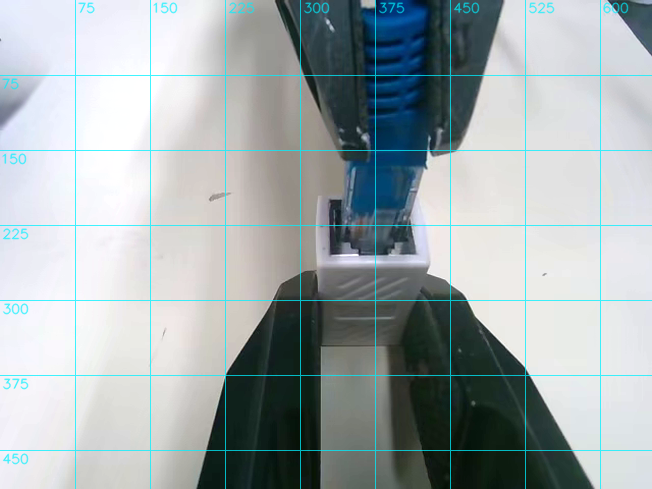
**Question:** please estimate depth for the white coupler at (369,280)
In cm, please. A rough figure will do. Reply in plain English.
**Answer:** Looking through the camera, the white coupler at (369,280) is about 8 cm away.

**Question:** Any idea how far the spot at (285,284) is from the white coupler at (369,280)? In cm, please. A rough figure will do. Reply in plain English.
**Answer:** The direct distance between the spot at (285,284) and the white coupler at (369,280) works out to 2 cm.

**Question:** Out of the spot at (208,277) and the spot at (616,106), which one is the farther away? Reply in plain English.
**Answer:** Depth comparison of the spot at (208,277) and the spot at (616,106): the farther is the spot at (616,106).

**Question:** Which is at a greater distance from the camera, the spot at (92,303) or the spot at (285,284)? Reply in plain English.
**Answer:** Ranking the spot at (92,303) and the spot at (285,284) by depth, the farther comes out as the spot at (92,303).

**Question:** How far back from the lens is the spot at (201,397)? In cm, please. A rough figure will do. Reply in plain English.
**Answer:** The distance from the camera to the spot at (201,397) comes out to 9 cm.

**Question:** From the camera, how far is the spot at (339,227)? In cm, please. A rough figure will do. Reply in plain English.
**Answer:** The distance between the lens and the spot at (339,227) is 8 cm.

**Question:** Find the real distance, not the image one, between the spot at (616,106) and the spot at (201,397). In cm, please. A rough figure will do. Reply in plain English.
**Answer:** The estimated distance from the spot at (201,397) to the spot at (616,106) is 18 cm.

